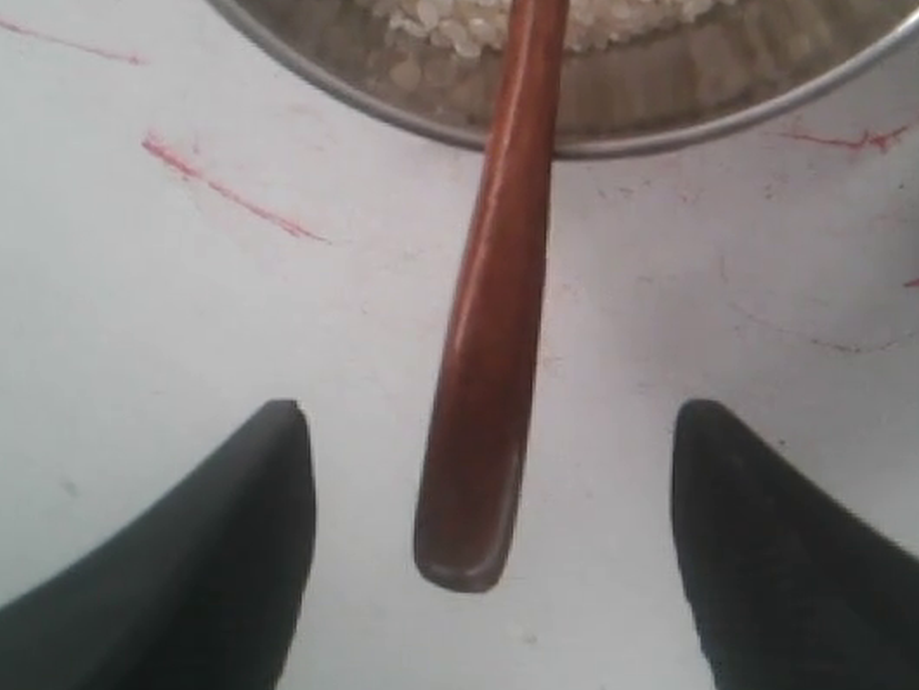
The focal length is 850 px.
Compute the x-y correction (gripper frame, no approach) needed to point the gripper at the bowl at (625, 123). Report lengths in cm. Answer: 2.1 to the right, 4.9 up
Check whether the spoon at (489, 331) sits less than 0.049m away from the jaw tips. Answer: yes
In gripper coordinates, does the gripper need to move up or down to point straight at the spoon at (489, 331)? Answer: up
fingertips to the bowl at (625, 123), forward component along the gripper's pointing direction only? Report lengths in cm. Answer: 3.3
